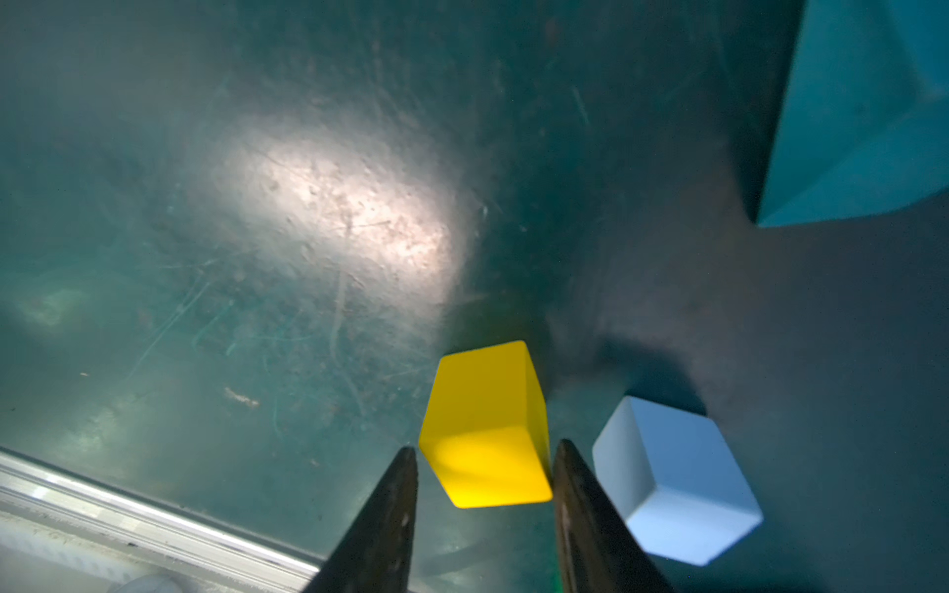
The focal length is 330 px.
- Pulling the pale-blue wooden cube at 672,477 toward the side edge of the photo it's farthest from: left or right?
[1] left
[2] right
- [1] left
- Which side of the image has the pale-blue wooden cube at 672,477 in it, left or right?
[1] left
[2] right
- [2] right
